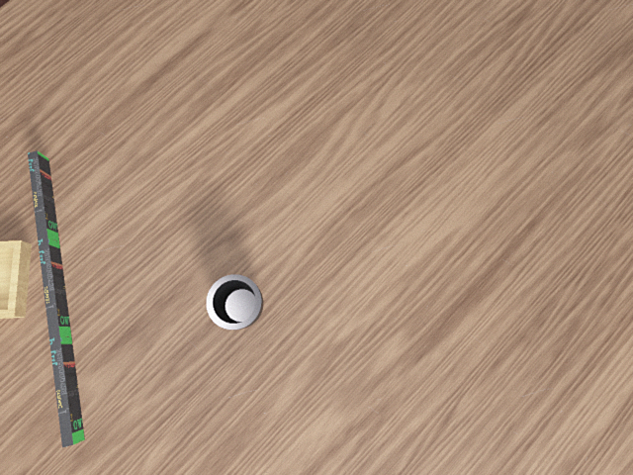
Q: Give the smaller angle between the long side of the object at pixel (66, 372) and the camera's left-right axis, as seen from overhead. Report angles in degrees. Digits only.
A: 76
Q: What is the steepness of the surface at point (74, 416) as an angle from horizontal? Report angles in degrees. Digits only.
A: 89
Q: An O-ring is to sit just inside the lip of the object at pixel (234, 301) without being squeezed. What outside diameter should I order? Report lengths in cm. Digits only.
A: 3.6
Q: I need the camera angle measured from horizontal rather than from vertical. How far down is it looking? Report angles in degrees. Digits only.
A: 78
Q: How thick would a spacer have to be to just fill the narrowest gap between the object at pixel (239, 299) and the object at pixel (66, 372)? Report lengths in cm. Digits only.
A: 13.3
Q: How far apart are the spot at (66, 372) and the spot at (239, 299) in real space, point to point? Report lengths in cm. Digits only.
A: 15.8
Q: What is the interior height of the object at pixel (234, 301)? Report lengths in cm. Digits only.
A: 4.2
